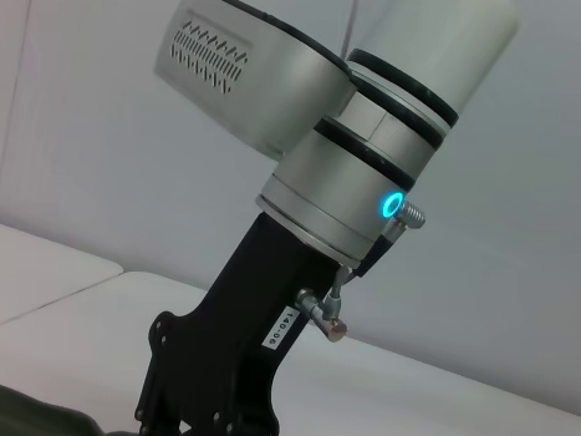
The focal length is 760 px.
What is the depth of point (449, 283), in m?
0.79
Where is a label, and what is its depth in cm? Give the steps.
Pixel: (280, 328)
Opposite edges: (269, 346), (293, 309)
Span in the image = sqrt((293 - 269)^2 + (346 - 309)^2) = 44 px
Actual span ≈ 2.3 cm
Depth = focal length * actual span / span in the image = 760 * 2.3 / 44 = 39.7 cm
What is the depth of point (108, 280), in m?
0.82
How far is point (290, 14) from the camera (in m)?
0.80
